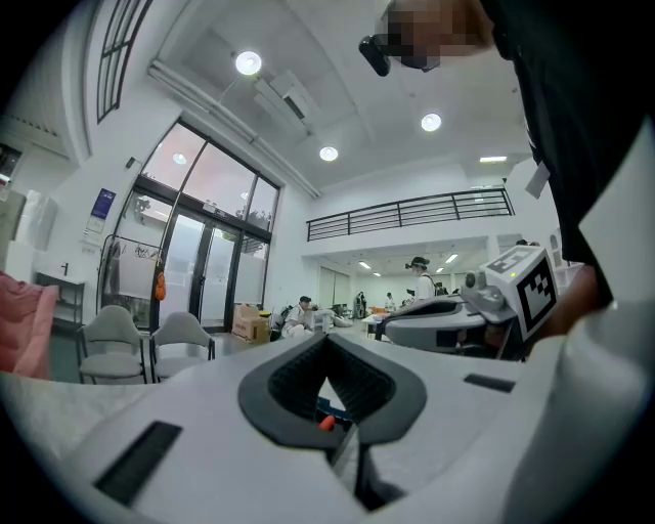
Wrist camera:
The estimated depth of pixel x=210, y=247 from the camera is 291 centimeters.
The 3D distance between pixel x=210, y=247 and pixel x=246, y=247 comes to 97 centimeters.
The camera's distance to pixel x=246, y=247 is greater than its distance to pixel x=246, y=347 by 129 centimeters.
